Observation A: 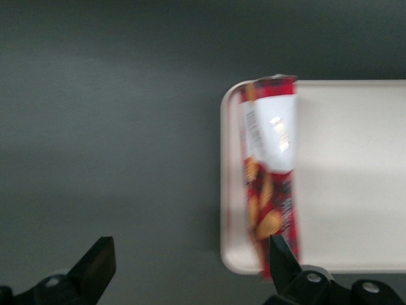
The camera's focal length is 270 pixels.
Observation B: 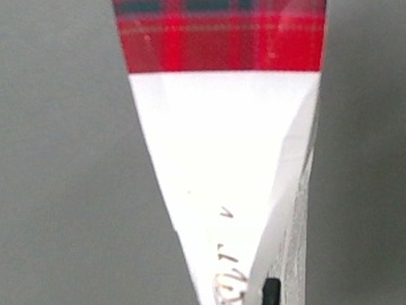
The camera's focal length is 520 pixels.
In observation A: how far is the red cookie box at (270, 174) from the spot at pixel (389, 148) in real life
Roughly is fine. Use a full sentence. distance from the spot at pixel (389, 148) to the red cookie box at (270, 174) is roughly 0.21 meters
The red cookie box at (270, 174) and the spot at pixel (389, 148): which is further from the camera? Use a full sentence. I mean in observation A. Between the red cookie box at (270, 174) and the spot at pixel (389, 148), the object deeper in the scene is the spot at pixel (389, 148).
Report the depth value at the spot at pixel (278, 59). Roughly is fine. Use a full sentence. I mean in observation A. Along the camera's viewing axis, the spot at pixel (278, 59) is 0.35 meters out.
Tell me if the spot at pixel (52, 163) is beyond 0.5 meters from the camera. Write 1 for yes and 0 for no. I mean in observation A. 0
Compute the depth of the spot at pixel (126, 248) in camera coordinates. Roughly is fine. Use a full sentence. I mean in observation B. The spot at pixel (126, 248) sits 0.42 meters from the camera.
